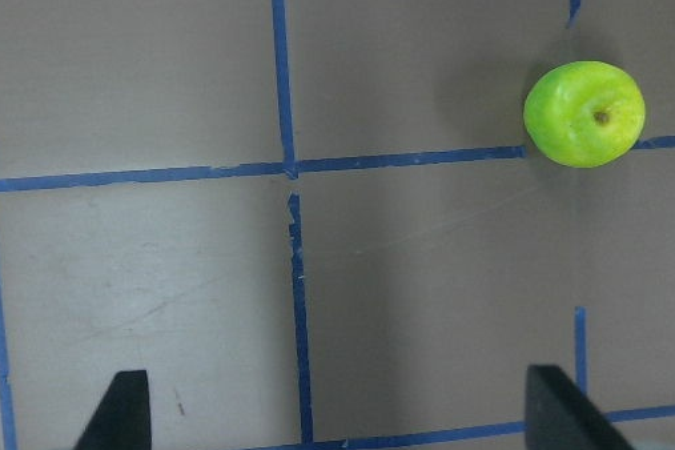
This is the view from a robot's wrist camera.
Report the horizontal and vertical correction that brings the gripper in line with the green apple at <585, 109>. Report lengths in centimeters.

20.1 cm to the right, 6.1 cm up

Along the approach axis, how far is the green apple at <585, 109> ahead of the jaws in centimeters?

About 29.5 cm

